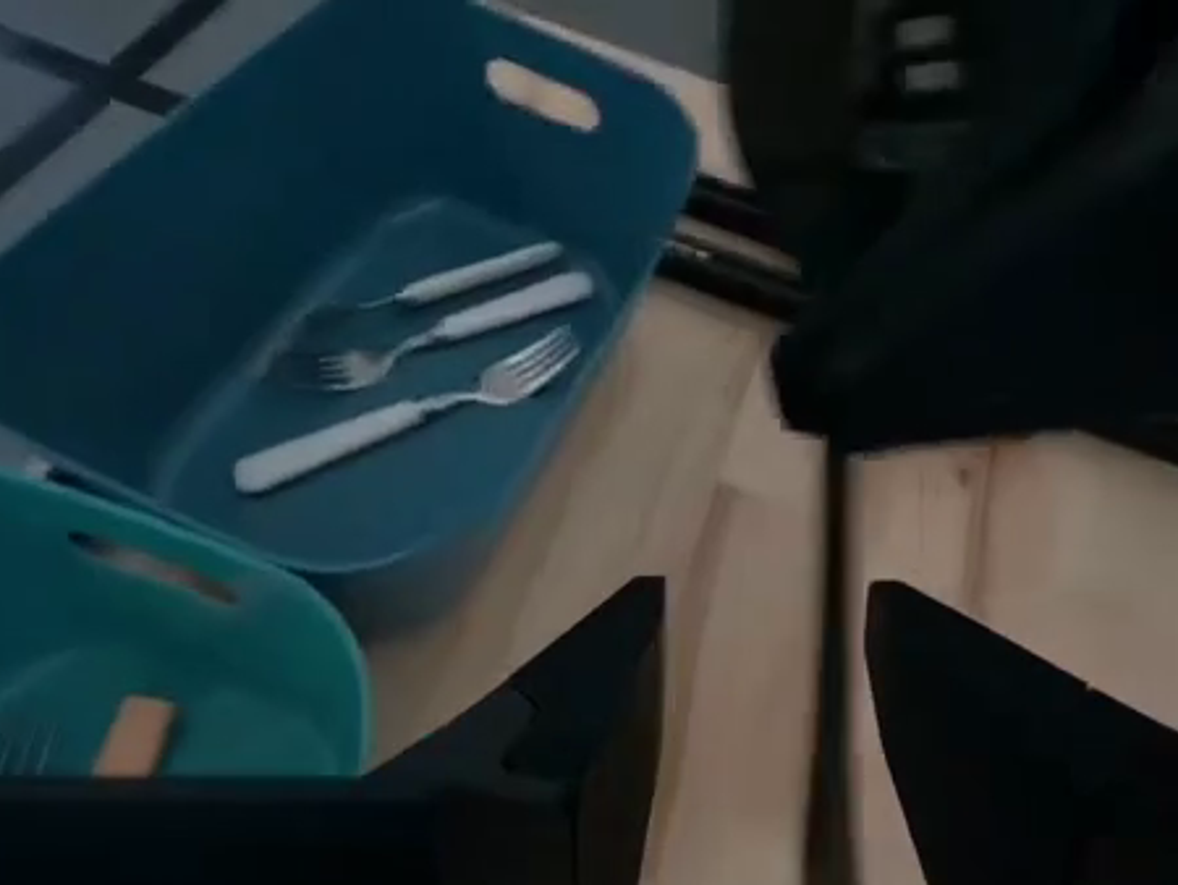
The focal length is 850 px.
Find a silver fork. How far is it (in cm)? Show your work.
Position in the image: (535, 365)
Edge pixels: (240, 487), (579, 348)
Apparent size = √((579 - 240)² + (487 - 348)²) = 366 px
Real size ≈ 17.0 cm
Distance = focal length · real size / apparent size = 850 · 17.0 / 366 = 39.5 cm
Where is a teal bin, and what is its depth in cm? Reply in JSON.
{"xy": [53, 606], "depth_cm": 30.3}
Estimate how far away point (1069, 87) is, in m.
0.109
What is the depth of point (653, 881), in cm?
33.6
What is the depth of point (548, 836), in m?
0.053
